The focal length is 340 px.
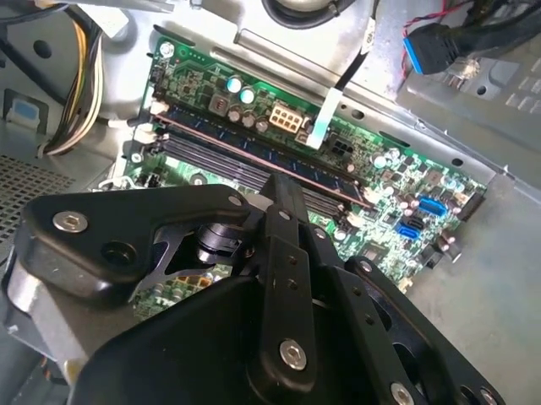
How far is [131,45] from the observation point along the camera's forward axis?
0.20m

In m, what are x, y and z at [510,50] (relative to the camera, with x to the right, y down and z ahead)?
(0.098, -0.062, 0.134)

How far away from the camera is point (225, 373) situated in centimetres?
6.1

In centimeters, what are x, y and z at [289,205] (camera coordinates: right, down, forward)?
(0.8, 0.1, 13.7)

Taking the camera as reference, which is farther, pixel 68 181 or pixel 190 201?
pixel 68 181

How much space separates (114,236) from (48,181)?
0.489ft

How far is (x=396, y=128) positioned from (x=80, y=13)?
0.670 ft

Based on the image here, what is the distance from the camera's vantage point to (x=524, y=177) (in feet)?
0.37

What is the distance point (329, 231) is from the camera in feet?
0.84

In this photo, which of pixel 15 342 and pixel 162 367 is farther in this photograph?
pixel 15 342

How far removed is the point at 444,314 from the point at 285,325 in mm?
226

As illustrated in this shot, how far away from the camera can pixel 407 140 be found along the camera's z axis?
234 mm

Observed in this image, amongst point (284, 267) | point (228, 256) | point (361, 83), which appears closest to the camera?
point (284, 267)

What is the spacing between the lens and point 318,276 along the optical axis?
101 millimetres

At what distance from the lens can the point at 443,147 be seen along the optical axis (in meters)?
0.24

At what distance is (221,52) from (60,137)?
113 millimetres

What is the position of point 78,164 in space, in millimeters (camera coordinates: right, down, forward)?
(-124, -24, 214)

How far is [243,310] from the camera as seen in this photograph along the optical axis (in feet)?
0.26

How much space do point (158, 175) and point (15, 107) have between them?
0.10m

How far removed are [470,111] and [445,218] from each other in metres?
0.13

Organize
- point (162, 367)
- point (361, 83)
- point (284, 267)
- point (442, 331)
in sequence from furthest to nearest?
point (442, 331) > point (361, 83) > point (284, 267) > point (162, 367)

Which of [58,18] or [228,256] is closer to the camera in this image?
[228,256]

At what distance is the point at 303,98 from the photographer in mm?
212
